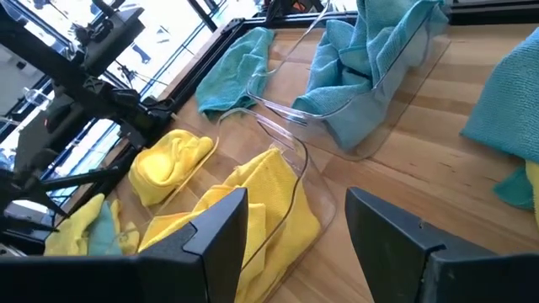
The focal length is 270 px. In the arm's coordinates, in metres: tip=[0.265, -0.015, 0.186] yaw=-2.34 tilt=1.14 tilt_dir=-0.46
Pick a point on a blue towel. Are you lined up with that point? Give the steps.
Blue towel: at (358, 50)
Going straight down, the gripper lands at: (411, 295)
Gap right in the image ≈ 0.031 m (as if seen from straight overhead; perspective puts the point's pixel left of the landing spot)
Gap up in the image ≈ 0.256 m
Image right, in the arm's axes = (cos(yaw), sin(yaw)) = (cos(-2.34), sin(-2.34)) = (-0.696, -0.718)
Image up, in the arm's axes = (-sin(yaw), cos(yaw)) = (0.718, -0.696)
Move = gap right × image right + gap up × image up = 0.031 × (-0.696, -0.718) + 0.256 × (0.718, -0.696) = (0.162, -0.200) m
Target = tip + move = (0.265, -0.015) + (0.162, -0.200) = (0.427, -0.215) m
Length of the move = √(0.162² + (-0.200)²) = 0.257 m
Lined up (within 0.02 m)? 0.257 ≥ 0.02, so no
